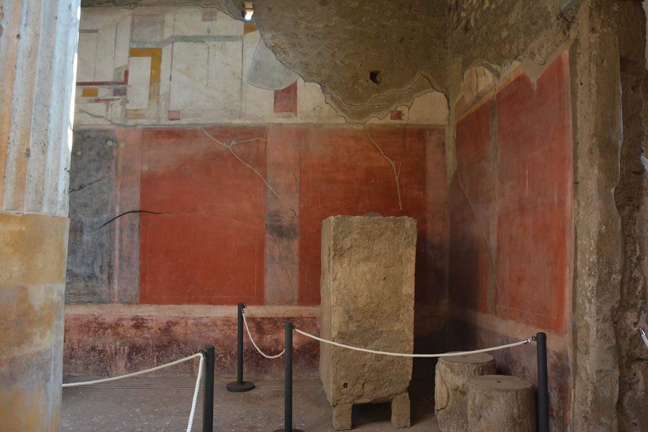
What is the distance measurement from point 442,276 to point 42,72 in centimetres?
407

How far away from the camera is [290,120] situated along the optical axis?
17.1 ft

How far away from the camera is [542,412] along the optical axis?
282cm

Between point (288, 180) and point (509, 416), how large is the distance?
121 inches

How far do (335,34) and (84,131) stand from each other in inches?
112

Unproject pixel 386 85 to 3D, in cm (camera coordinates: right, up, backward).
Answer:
(66, 138, -525)

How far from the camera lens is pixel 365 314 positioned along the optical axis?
364cm

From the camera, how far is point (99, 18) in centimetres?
535

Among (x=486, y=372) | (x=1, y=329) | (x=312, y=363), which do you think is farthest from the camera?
(x=312, y=363)

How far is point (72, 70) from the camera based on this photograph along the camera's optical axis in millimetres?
2207

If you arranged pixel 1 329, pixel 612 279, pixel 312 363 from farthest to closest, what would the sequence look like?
pixel 312 363 → pixel 612 279 → pixel 1 329

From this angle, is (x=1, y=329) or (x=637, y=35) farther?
(x=637, y=35)

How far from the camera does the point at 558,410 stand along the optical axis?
9.83ft

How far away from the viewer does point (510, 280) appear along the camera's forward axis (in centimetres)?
372

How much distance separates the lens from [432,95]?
17.2ft

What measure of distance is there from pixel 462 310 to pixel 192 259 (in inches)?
107

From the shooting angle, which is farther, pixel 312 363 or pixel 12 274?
pixel 312 363

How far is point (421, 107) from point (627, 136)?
2.54 metres

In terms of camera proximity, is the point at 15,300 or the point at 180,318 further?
the point at 180,318

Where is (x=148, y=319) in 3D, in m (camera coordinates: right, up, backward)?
(-1.78, -1.05, -5.04)

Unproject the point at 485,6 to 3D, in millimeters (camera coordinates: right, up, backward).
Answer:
(1407, 1822, -4328)

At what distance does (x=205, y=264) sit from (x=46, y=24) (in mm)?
3309

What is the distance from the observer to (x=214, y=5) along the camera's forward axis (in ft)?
17.5
